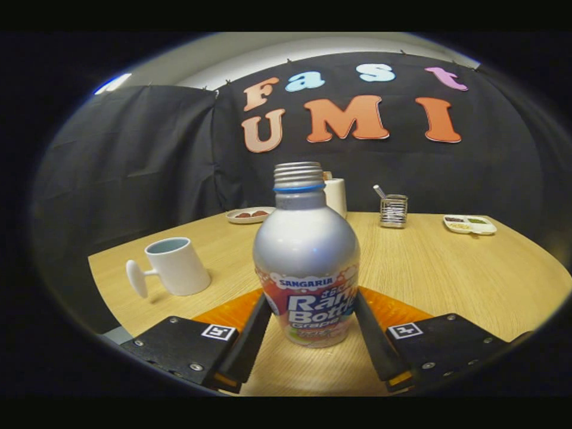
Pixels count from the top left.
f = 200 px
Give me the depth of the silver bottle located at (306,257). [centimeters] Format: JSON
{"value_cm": 9.2}

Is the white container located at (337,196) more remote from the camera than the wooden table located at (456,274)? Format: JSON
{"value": true}

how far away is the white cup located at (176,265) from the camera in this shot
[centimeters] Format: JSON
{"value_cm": 23.8}

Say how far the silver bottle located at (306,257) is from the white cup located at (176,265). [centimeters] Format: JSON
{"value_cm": 22.9}

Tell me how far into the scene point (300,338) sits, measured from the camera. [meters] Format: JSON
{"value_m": 0.121}

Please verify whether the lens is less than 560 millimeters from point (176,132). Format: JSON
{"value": false}

